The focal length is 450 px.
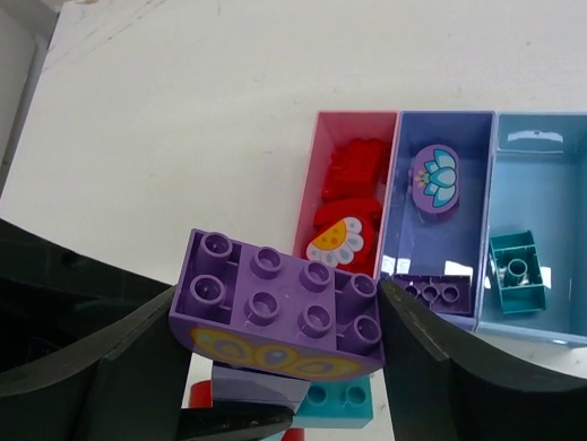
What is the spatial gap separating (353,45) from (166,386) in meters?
0.460

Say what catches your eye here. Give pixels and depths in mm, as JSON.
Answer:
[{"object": "light blue bin", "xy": [553, 201], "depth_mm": 373}, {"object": "teal brick", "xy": [518, 273], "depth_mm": 338}, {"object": "pink bin", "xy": [321, 150], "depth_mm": 413}, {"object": "purple-blue bin", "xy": [428, 248], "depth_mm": 397}, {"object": "wide purple studded brick", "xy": [277, 302], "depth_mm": 121}]

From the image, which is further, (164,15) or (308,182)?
(164,15)

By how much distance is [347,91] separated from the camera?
0.481 meters

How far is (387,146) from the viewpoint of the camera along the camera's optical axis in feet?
1.379

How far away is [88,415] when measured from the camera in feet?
0.243

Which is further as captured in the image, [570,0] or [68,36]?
[68,36]

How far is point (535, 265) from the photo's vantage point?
32.5 centimetres

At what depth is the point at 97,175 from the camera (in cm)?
56.7

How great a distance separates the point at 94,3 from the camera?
68.0 cm

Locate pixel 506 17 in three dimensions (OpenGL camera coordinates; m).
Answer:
(0.213, 0.203, -0.444)

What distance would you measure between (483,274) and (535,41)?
0.853ft

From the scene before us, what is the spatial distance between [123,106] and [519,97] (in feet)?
1.537

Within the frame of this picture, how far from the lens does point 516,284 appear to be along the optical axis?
0.332m

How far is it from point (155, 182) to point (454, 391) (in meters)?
0.502

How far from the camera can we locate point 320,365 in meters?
0.127

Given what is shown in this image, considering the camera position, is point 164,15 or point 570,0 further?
point 164,15

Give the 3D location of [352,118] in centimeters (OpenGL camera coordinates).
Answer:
(5.2, 9.0, -39.5)
